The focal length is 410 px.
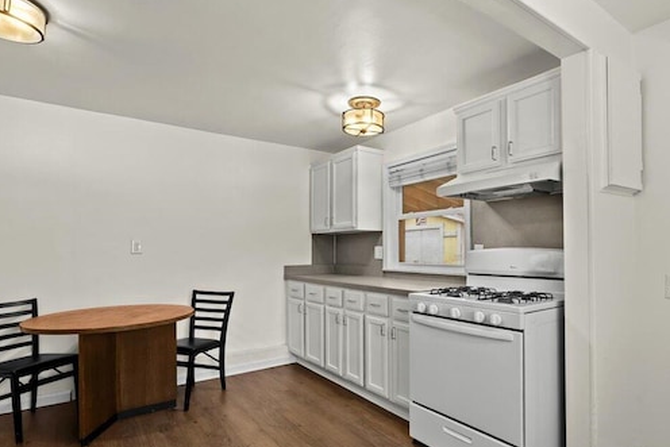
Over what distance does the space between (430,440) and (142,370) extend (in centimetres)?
217

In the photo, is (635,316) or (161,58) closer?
(635,316)

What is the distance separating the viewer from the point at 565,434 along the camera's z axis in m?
1.97

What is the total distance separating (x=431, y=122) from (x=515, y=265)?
1.60m

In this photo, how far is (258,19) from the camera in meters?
2.21

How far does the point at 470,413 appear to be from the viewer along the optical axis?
2.04 m

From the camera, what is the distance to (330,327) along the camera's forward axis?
3.62m

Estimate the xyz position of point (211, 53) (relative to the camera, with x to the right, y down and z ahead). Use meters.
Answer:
(-0.73, -1.02, 2.60)

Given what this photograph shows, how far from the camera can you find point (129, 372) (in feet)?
10.1

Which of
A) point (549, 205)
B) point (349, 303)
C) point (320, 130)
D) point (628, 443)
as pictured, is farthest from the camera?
point (320, 130)

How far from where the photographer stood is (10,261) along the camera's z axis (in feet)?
10.9

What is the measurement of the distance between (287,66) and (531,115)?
61.2 inches

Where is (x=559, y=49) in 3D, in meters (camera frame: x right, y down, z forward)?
(1.10, -0.85, 1.93)

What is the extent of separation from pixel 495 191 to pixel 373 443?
178 cm

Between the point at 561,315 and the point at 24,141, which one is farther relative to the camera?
the point at 24,141

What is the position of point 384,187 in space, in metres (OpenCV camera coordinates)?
(0.51, -0.36, 4.05)

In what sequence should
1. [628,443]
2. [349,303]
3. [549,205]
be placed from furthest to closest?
[349,303] > [549,205] > [628,443]

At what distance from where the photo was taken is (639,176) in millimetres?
2049

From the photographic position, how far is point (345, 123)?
326 centimetres

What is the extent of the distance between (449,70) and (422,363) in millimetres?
1894

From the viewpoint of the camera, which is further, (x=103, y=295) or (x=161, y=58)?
(x=103, y=295)

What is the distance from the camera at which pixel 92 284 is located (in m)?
3.57

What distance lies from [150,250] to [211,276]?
0.59m
